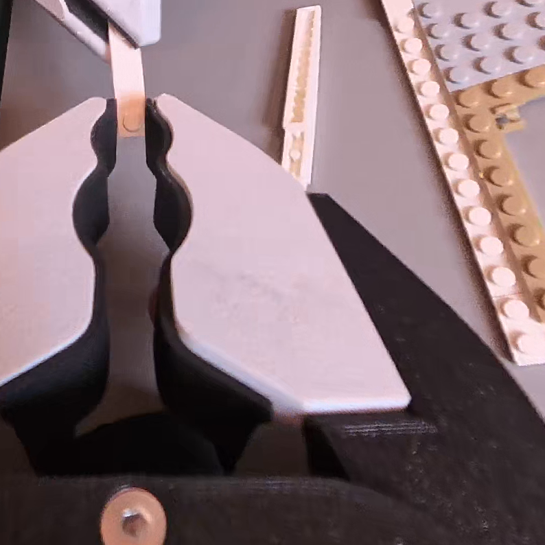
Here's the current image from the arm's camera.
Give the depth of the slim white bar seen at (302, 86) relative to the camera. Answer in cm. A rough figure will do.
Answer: 19
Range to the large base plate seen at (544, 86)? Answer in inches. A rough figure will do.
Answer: 6
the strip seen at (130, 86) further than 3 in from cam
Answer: Yes.
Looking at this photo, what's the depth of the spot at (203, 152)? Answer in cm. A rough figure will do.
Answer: 10
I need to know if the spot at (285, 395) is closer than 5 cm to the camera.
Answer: No.
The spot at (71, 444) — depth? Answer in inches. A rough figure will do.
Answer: 7
